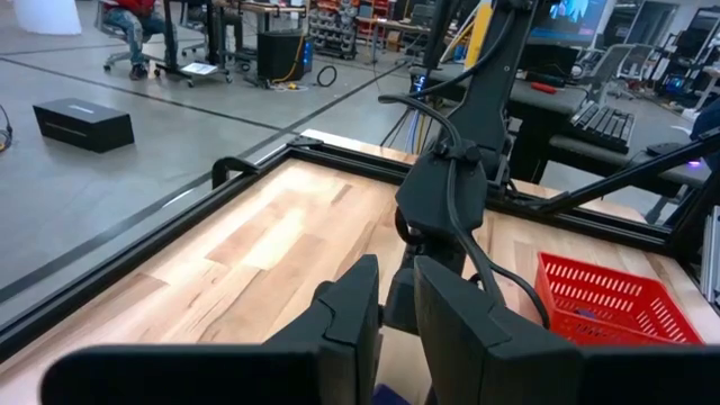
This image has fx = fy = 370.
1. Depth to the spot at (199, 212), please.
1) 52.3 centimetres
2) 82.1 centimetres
1) 52.3 centimetres
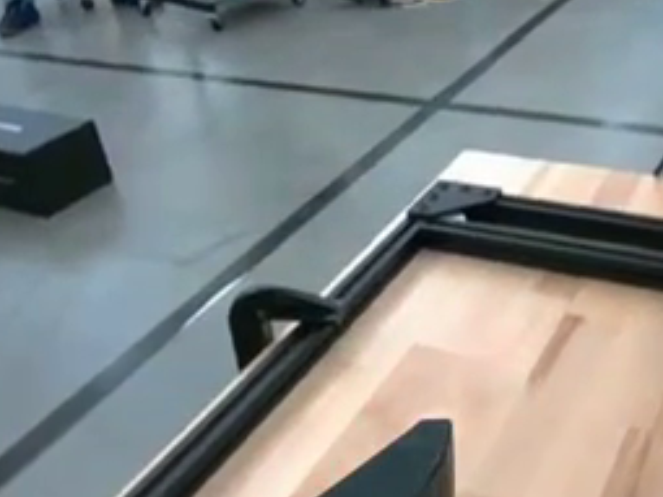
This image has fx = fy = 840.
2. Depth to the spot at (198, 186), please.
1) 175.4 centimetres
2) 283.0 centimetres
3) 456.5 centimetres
2) 283.0 centimetres
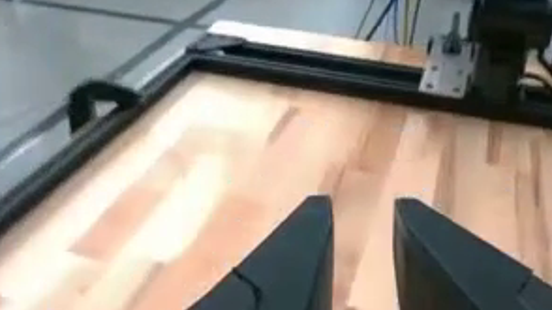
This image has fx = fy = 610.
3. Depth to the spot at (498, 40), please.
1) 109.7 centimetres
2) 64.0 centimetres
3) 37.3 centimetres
2) 64.0 centimetres
